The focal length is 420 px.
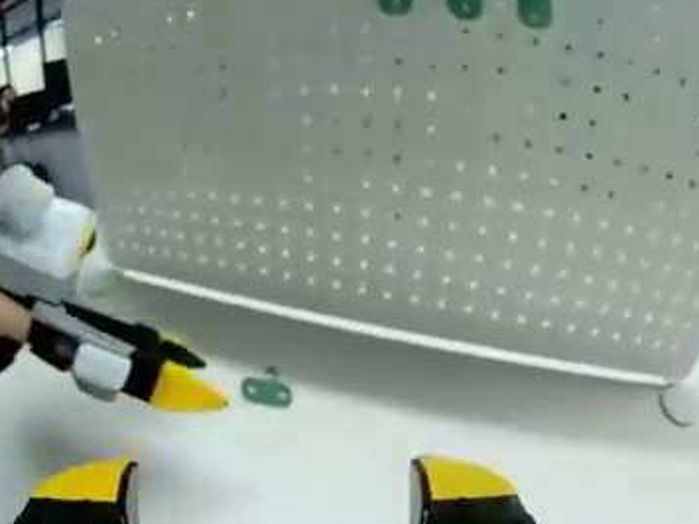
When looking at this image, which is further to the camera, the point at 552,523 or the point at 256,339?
the point at 256,339

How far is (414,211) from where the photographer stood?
0.34 m

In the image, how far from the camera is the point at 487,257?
0.34 m

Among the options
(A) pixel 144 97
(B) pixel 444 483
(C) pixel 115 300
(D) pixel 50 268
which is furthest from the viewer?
(C) pixel 115 300

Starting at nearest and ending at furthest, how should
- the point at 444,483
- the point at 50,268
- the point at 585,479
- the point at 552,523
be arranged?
1. the point at 444,483
2. the point at 50,268
3. the point at 552,523
4. the point at 585,479

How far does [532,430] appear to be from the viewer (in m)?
0.31

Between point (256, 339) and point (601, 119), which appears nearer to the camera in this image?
point (601, 119)

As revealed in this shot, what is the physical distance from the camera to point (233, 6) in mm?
295

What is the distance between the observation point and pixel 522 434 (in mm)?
303

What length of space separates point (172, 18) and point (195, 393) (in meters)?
0.32

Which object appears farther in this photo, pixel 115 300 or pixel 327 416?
pixel 115 300

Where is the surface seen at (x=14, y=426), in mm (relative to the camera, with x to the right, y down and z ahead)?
(-291, 150, 262)

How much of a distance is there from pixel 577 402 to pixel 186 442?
13.46 inches

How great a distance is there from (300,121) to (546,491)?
35.3 cm

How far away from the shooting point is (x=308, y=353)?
387 millimetres

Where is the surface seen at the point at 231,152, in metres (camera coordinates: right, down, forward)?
(-0.107, -0.102, 0.365)

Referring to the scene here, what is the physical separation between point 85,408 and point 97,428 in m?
0.03

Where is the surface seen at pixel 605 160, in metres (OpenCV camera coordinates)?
(0.203, -0.077, 0.274)

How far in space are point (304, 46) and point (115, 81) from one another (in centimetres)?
21.7

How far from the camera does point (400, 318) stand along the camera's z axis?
1.306ft

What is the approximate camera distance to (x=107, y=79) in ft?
1.18

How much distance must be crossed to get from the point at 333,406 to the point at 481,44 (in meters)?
0.30

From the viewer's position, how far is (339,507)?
0.25 m
